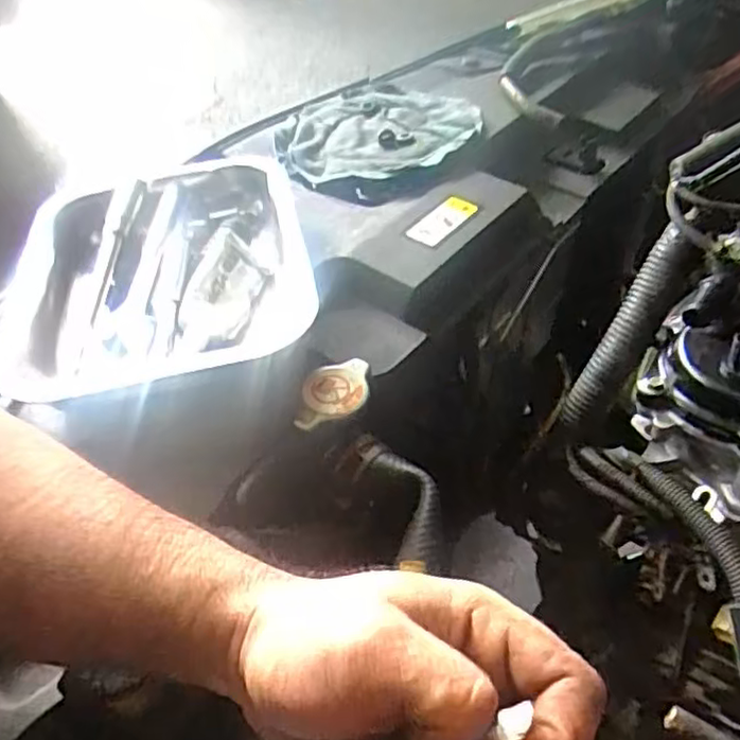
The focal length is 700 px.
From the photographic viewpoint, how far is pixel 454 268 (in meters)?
0.506

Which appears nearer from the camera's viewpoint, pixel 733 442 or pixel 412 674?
pixel 412 674

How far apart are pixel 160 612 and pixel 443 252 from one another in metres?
0.341

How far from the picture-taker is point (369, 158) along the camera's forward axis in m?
0.601

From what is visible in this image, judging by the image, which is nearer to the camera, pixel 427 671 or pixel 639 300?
pixel 427 671

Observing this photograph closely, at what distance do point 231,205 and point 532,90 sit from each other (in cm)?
32.1

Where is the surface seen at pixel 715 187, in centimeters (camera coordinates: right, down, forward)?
(21.9, -11.6, 44.4)

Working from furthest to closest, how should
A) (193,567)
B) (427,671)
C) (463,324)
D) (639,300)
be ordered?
(463,324), (639,300), (193,567), (427,671)

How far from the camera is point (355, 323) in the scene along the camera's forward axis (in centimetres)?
49.7

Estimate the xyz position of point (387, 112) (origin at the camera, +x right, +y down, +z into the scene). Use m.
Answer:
(0.016, -0.238, 0.650)

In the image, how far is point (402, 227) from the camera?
0.531 m

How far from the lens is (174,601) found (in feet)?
0.798

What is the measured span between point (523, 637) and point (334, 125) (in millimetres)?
525

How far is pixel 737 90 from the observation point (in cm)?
71.0

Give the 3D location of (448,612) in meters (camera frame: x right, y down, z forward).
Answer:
(0.026, 0.080, 0.232)

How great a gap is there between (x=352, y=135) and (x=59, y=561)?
471mm

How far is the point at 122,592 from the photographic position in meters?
0.249

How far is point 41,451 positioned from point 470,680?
192 mm

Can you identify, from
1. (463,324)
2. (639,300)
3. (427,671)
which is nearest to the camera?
(427,671)

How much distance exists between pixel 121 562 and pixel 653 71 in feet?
2.391

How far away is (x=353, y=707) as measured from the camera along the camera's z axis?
0.671ft

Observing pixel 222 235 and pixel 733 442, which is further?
pixel 222 235

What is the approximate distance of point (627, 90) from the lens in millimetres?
707
